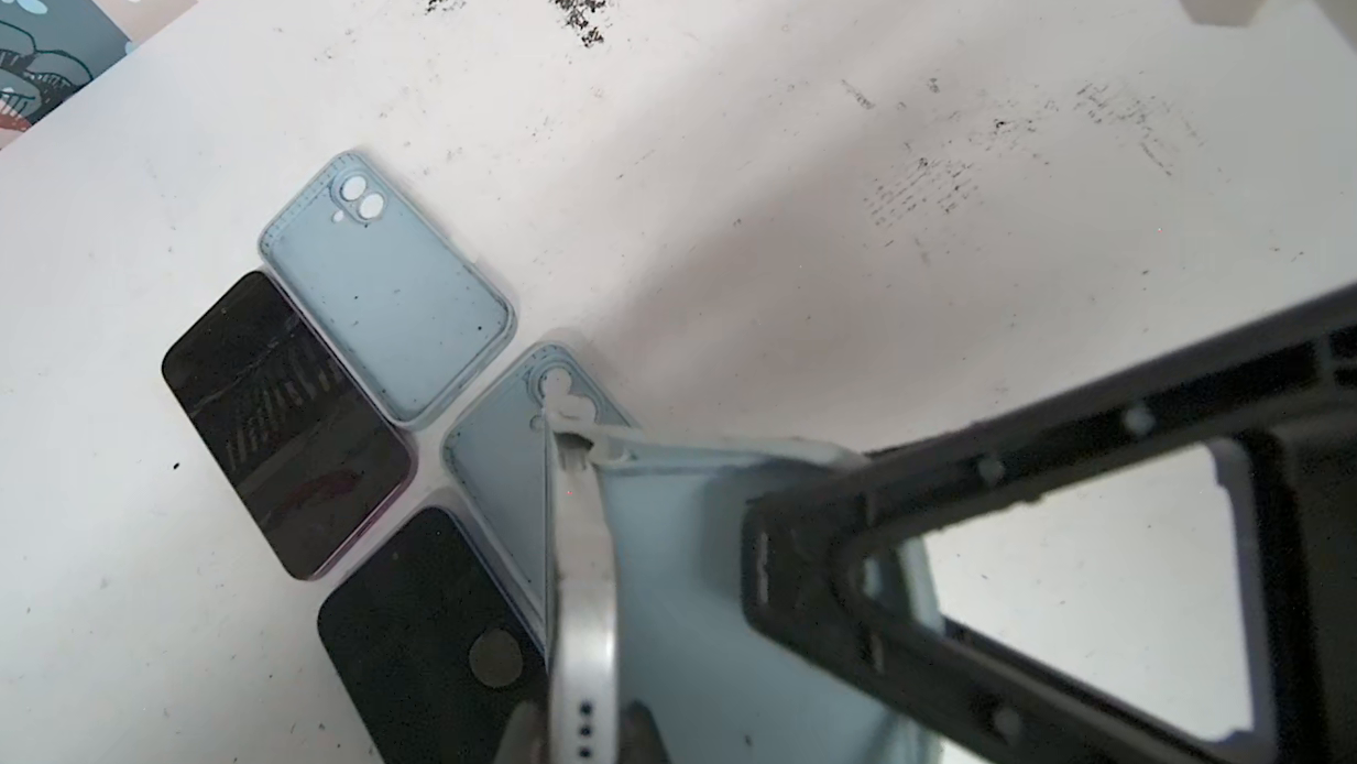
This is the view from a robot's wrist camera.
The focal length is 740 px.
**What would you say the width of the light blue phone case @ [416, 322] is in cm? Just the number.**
7.5

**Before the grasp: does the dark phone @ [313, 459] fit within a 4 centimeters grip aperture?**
no

